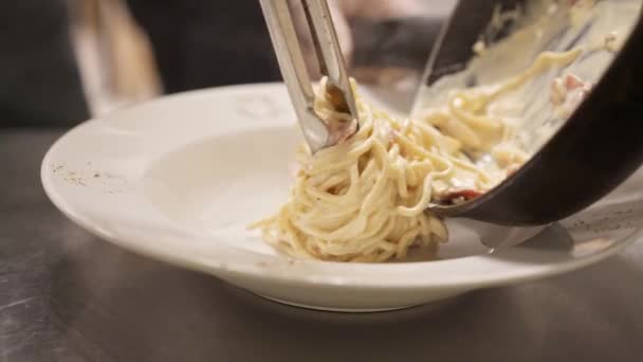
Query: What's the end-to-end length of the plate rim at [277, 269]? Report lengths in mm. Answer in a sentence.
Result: The physical length of the plate rim at [277, 269] comes to roughly 259 mm.
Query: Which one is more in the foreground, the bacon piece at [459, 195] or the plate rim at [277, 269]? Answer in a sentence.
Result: From the camera's viewpoint, the closer of the bacon piece at [459, 195] and the plate rim at [277, 269] is the plate rim.
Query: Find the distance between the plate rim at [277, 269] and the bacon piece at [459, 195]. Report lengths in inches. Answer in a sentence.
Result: The distance from the plate rim at [277, 269] to the bacon piece at [459, 195] is 4.8 in.
